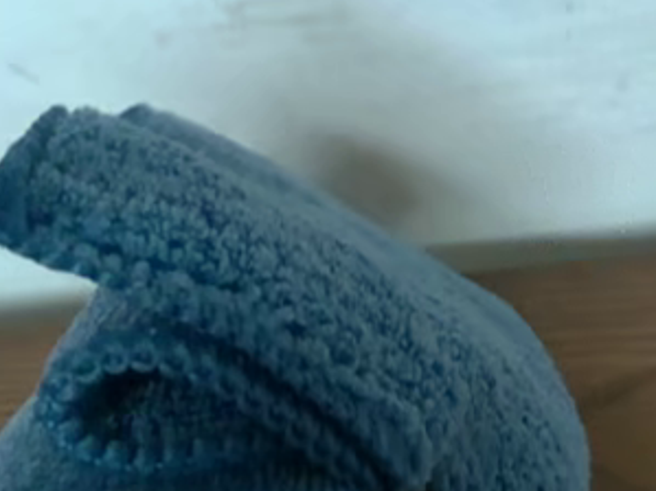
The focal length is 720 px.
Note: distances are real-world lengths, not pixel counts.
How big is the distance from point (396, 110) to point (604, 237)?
0.498 feet

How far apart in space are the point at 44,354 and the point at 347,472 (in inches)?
14.29

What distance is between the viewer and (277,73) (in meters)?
0.33

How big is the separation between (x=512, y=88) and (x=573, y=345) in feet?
0.44

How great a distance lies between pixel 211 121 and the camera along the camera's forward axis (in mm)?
353

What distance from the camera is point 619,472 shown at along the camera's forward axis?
1.063 feet

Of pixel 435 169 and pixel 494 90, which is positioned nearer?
pixel 494 90

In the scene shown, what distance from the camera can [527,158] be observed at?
37.8 cm

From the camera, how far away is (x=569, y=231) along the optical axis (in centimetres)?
40.9

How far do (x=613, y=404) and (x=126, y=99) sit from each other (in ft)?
0.91

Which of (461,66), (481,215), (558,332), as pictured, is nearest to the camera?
(461,66)

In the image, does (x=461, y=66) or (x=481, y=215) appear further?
(x=481, y=215)

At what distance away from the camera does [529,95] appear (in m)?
0.34

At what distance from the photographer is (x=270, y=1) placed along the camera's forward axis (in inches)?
11.88

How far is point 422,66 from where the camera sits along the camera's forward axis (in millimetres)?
330

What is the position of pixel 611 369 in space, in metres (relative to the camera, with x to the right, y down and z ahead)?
(0.143, 0.062, 0.351)

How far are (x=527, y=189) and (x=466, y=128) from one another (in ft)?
0.20

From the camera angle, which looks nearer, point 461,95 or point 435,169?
point 461,95

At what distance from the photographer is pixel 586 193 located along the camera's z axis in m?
0.40

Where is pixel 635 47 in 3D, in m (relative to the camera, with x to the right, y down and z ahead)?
(0.143, -0.092, 0.324)

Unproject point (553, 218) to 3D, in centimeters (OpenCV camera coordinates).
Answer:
(13.1, -1.6, 40.8)

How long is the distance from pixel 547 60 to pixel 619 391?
165 mm

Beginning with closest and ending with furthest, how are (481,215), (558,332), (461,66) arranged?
(461,66)
(558,332)
(481,215)
